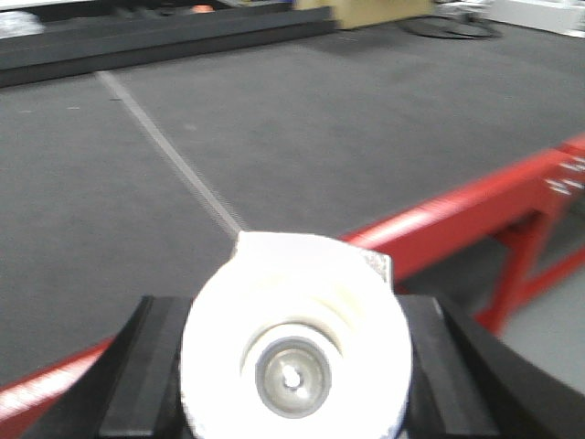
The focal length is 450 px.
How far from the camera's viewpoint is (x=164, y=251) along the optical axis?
627 mm

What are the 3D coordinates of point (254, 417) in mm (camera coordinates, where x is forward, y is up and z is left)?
(82, -38, 7)

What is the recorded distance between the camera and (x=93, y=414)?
0.07 metres

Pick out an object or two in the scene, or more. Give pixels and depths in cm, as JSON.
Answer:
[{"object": "conveyor", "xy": [320, 128], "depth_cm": 94.3}, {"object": "red edge rail", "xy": [457, 206], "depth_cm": 65.5}]

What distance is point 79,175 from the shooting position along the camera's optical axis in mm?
801

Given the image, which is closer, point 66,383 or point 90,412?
point 90,412

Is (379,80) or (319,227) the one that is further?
(379,80)

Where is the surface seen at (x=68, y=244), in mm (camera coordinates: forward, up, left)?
(639, -54, 309)

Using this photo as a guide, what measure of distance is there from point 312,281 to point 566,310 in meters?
1.66

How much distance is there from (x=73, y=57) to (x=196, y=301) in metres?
1.01

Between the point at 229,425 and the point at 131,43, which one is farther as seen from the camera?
the point at 131,43

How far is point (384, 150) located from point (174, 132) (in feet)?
1.41

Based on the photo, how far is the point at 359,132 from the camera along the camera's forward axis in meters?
0.92

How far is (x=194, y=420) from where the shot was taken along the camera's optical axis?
0.265 ft

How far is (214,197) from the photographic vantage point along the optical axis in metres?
0.68

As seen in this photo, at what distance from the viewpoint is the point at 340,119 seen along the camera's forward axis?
0.98 m

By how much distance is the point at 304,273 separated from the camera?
0.349 ft
